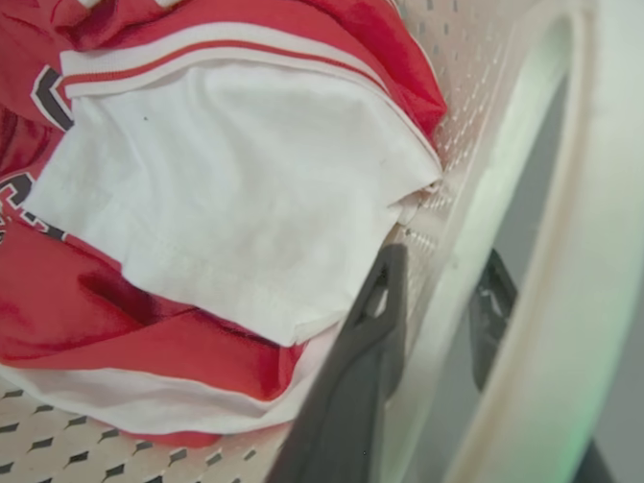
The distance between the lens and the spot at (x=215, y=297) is 0.203 metres.
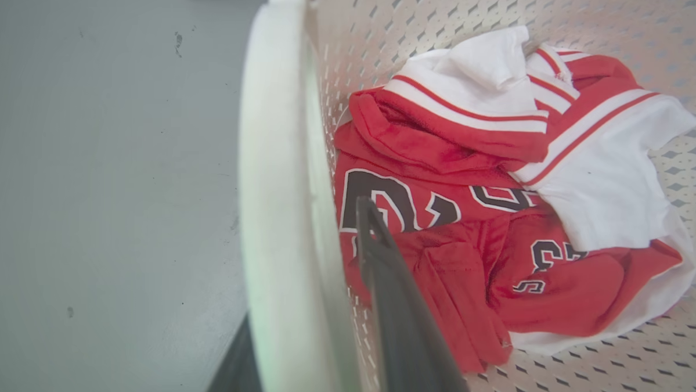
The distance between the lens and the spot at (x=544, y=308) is 0.221 metres.
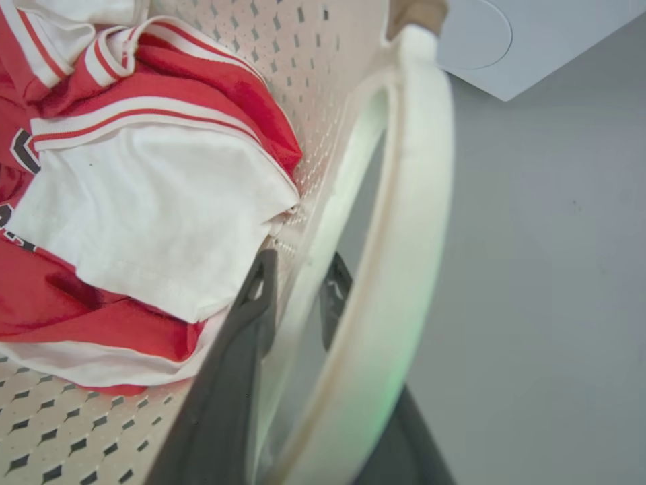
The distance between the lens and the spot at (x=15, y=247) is 0.173 metres.
